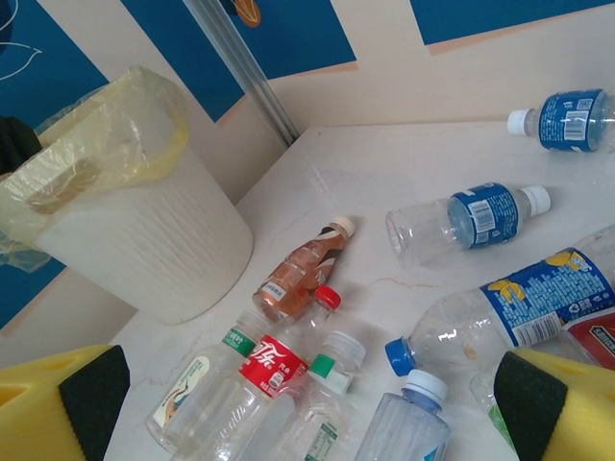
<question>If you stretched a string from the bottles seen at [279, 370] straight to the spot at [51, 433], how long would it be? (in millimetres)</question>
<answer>About 305 millimetres</answer>
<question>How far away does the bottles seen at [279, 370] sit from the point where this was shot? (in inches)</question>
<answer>About 14.1 inches</answer>
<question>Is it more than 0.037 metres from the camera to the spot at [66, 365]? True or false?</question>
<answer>True</answer>
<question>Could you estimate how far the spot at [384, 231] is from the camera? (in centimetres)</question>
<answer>About 49.2 centimetres</answer>
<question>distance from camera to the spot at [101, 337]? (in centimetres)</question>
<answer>About 68.2 centimetres</answer>
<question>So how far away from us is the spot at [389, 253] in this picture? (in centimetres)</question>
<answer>About 46.3 centimetres</answer>
